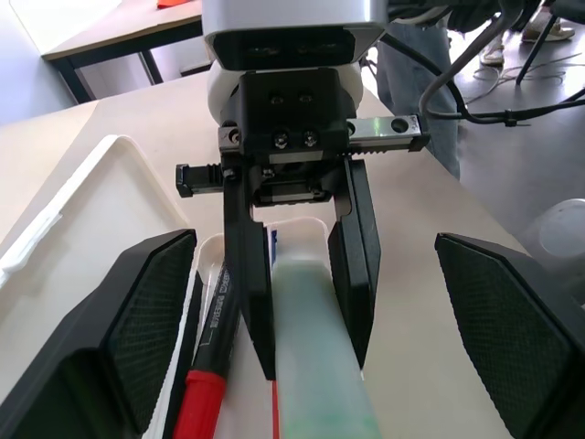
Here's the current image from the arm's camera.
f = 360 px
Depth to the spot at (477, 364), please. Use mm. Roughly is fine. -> 80 mm
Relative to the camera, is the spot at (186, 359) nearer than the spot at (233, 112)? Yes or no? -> no
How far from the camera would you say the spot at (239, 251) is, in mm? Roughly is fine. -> 119 mm
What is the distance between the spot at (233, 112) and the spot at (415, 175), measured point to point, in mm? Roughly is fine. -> 191 mm
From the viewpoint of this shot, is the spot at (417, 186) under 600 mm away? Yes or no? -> yes
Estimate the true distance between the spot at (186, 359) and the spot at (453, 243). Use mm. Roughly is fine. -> 151 mm
